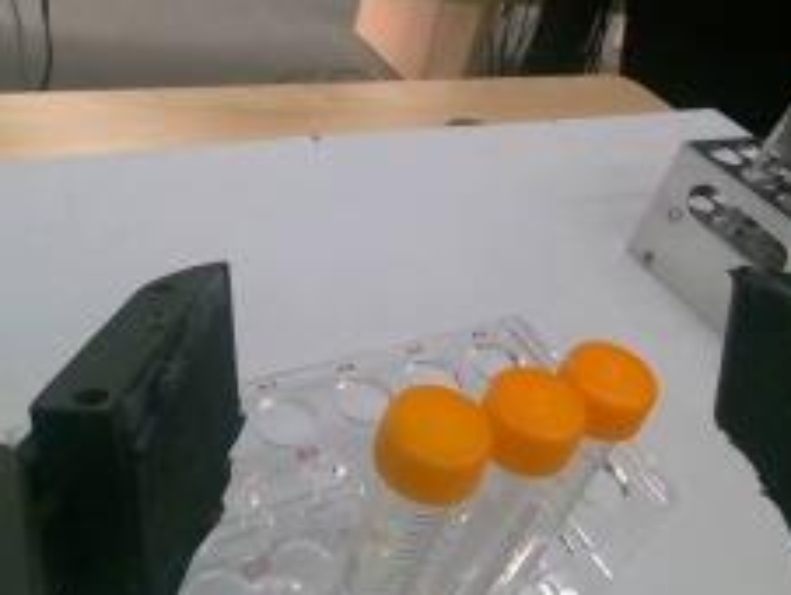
What's the grasp width for the orange cap at (432, 449)?
(1) 4.2 cm
(2) 2.0 cm
2
